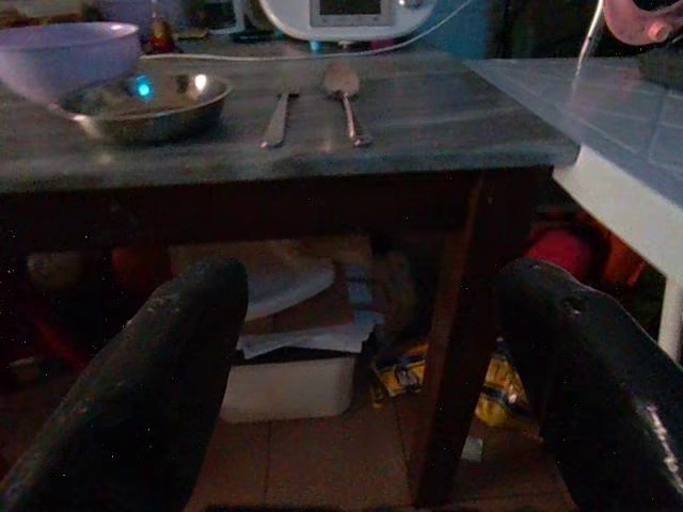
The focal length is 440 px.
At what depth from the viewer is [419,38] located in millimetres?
696

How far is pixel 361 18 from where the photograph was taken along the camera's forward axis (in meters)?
0.620

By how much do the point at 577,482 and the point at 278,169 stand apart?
290 mm

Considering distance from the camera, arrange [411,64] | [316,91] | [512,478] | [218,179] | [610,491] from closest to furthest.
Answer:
1. [610,491]
2. [218,179]
3. [316,91]
4. [411,64]
5. [512,478]

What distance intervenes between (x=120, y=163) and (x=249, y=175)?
0.326 ft

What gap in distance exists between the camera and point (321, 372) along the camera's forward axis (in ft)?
2.734

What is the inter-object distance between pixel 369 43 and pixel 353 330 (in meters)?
0.476

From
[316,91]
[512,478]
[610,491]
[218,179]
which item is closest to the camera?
[610,491]

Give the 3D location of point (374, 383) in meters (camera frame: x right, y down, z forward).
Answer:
(0.067, 0.287, 0.981)

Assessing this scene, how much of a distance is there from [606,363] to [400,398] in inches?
37.56

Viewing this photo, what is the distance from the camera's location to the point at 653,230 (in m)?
0.268

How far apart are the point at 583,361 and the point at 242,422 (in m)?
0.957

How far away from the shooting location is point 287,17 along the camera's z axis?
620mm

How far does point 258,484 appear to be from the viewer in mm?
818

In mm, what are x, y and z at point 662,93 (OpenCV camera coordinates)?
(336, -172, 458)

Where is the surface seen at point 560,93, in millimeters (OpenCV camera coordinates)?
(235, -176, 471)

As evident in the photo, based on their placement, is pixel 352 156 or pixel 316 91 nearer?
pixel 352 156

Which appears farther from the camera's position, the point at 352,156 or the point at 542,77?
the point at 542,77

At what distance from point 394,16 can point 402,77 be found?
16.2 centimetres

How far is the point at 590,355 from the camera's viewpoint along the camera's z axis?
0.217 feet

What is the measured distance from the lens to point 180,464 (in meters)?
0.068

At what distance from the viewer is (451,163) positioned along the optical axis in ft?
1.109
